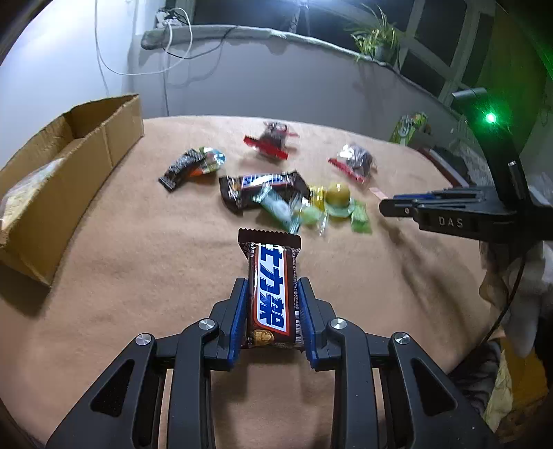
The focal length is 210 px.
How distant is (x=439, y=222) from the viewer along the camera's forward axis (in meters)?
0.113

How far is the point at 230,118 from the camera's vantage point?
310mm

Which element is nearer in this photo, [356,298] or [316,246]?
[356,298]

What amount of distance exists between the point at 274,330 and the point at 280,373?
0.037 metres

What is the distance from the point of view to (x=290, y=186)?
191mm

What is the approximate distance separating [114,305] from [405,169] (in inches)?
17.71

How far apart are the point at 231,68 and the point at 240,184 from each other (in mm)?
622

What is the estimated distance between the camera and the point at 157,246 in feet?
0.472

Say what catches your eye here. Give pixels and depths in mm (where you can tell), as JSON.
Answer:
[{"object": "tan blanket", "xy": [138, 242], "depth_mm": 142}, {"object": "small dark wrapper", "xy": [187, 166], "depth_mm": 189}, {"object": "brown chocolate bar", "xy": [273, 287], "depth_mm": 110}, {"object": "open cardboard box", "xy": [69, 162]}]

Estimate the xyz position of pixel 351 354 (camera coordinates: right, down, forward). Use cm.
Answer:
(2.6, 4.2, 5.9)

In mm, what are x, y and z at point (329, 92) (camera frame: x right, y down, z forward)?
(213, -515, 655)

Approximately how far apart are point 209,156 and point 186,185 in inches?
1.48

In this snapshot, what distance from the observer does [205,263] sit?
144 mm

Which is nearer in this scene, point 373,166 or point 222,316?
point 222,316

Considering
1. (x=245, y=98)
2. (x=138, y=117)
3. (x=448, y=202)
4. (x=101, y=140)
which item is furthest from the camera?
(x=245, y=98)

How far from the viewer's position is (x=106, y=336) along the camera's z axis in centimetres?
9.2

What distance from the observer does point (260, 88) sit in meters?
0.622

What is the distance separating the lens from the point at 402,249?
19.2 centimetres
